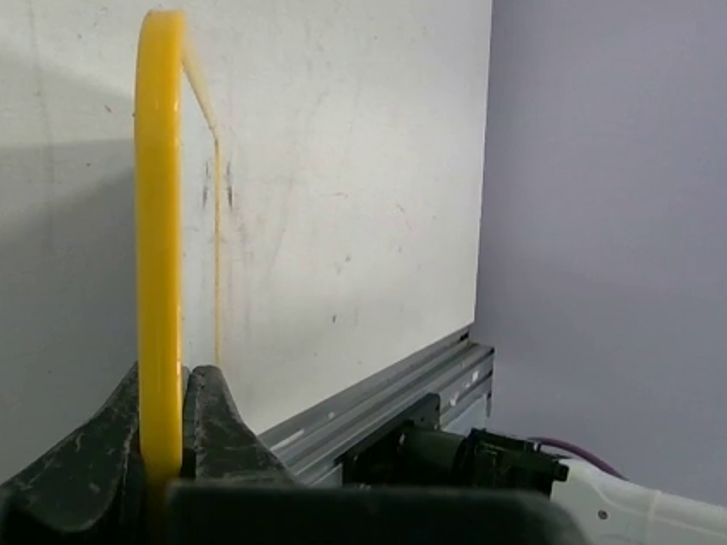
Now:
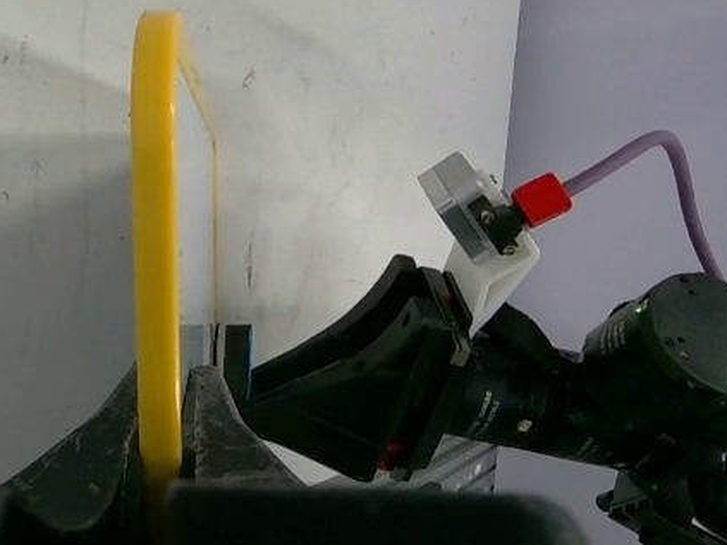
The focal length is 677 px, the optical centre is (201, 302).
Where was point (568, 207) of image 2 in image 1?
moved
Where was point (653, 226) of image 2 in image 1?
[644, 115]
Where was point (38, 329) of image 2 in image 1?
[6, 269]
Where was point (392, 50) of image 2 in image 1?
out of view
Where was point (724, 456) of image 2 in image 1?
moved
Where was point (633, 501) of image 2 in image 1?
moved
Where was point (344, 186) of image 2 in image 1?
[323, 94]
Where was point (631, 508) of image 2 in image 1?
moved
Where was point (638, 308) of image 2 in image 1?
moved
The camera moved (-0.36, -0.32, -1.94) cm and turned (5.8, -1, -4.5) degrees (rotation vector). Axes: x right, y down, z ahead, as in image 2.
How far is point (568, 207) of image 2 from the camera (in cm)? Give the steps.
In image 1: it moved, so can't triangulate
Depth ≈ 27.5 cm
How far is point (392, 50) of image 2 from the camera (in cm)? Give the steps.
In image 1: out of view, so can't triangulate
Depth ≈ 53.5 cm
